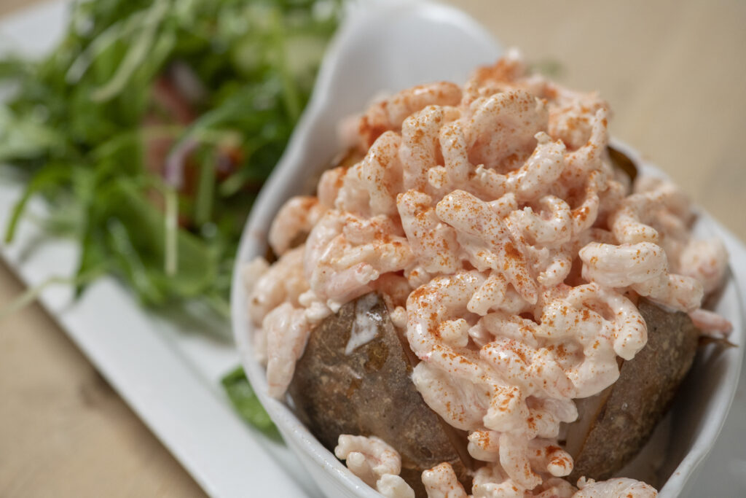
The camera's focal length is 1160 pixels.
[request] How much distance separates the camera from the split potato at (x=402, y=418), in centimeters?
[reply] 27.8
